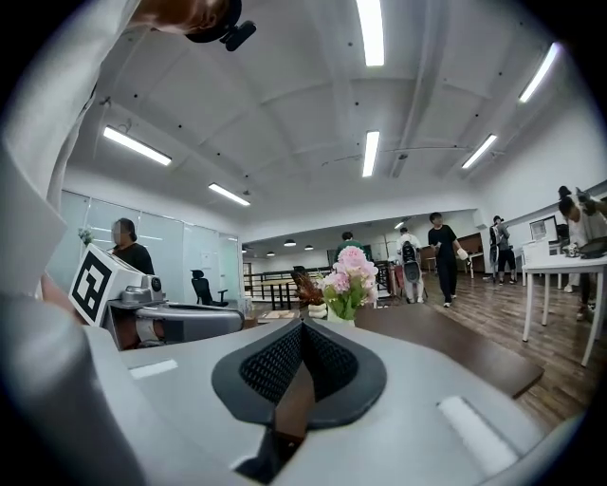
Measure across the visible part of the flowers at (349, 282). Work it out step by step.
True size: about 12.5 cm
Endpoints: (326, 301), (373, 264)
Apparent size = sqrt((373 - 326)^2 + (301 - 264)^2) = 60 px
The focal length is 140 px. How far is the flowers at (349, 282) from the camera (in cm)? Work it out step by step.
Depth = focal length * true size / apparent size = 140 * 12.5 / 60 = 29.2 cm
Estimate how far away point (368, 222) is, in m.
3.84
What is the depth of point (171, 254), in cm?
250.5
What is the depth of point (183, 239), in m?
2.85
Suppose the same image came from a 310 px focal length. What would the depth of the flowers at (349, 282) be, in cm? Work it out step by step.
Depth = focal length * true size / apparent size = 310 * 12.5 / 60 = 64.6 cm
